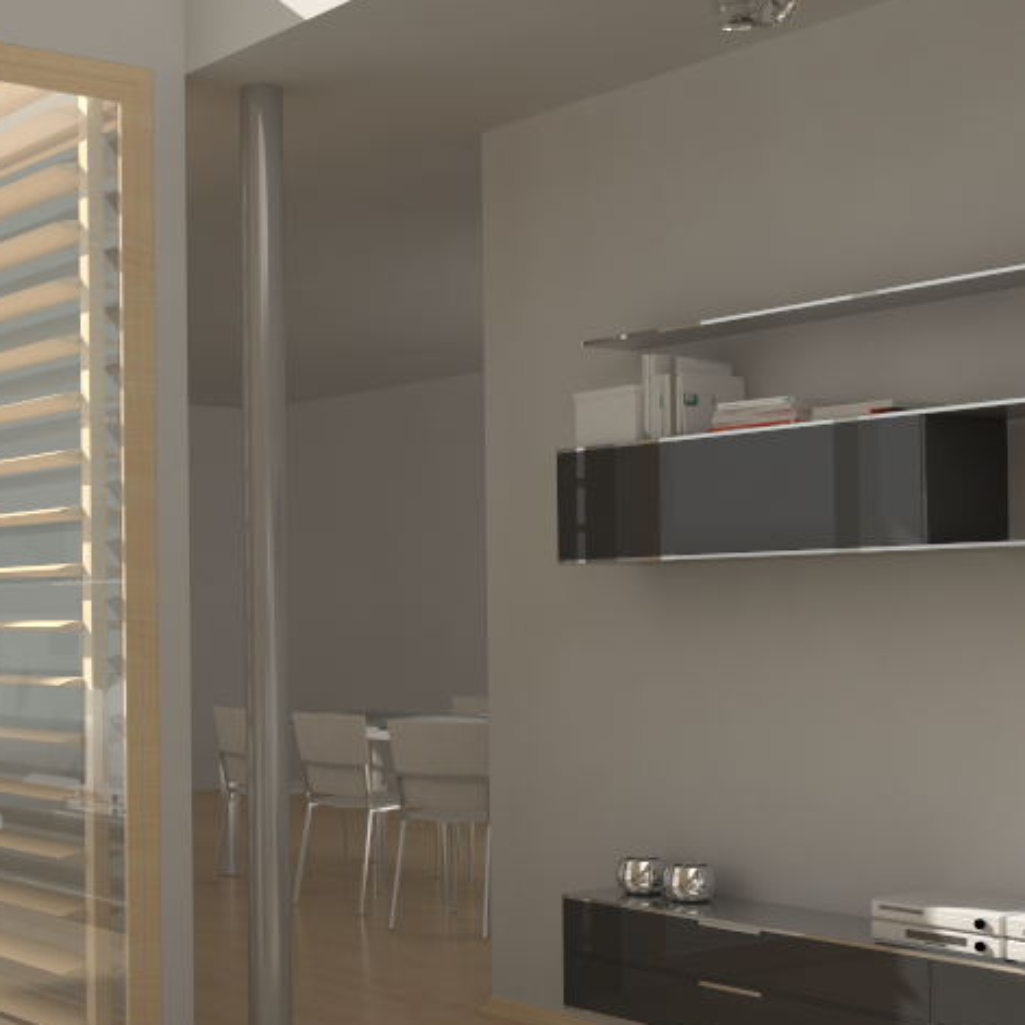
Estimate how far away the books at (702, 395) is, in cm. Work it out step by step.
Opposite edges: (702, 358), (702, 432)
True span ~ 19.2 cm
Apparent span = 432 - 358 = 74 px
Focal length ~ 1930 px
Distance from the camera = focal length * true span / apparent span = 1930 * 19.2 / 74 = 500.8 cm
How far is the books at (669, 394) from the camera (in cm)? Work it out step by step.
Opposite edges: (661, 353), (661, 438)
True span ~ 22.4 cm
Apparent span = 438 - 353 = 85 px
Distance from the camera = focal length * true span / apparent span = 1930 * 22.4 / 85 = 508.6 cm
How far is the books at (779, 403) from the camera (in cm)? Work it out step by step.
Opposite edges: (718, 406), (841, 399)
True span ~ 30.4 cm
Apparent span = sqrt((841 - 718)**2 + (406 - 399)**2) = 123 px
Distance from the camera = focal length * true span / apparent span = 1930 * 30.4 / 123 = 477.0 cm
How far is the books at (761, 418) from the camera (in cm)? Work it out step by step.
Opposite edges: (712, 418), (810, 410)
True span ~ 24.2 cm
Apparent span = sqrt((810 - 712)**2 + (418 - 410)**2) = 98 px
Distance from the camera = focal length * true span / apparent span = 1930 * 24.2 / 98 = 476.6 cm
